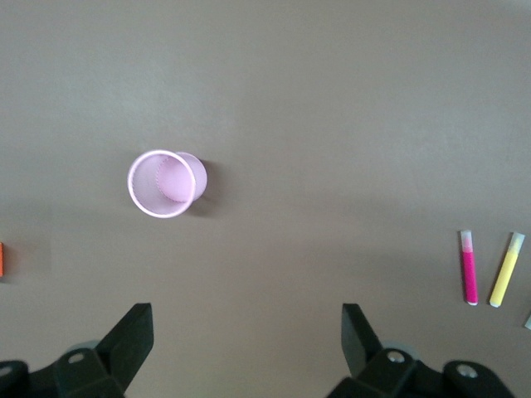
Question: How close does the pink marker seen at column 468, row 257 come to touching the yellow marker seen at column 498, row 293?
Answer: ~25 mm.

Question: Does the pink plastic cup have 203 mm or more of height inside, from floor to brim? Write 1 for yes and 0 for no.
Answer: 0

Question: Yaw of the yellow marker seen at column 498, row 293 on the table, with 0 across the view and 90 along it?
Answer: ~77°.

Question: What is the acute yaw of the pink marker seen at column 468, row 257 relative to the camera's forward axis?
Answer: ~12°.

